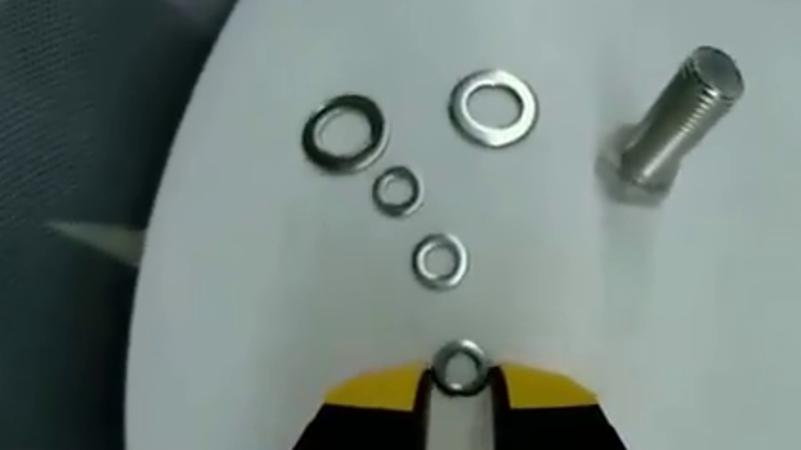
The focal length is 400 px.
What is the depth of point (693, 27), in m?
0.18
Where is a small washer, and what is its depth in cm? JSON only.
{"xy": [496, 137], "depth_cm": 15.4}
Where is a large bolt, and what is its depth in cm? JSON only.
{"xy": [640, 160], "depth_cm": 12.7}
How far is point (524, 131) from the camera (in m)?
0.16
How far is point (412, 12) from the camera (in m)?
0.18
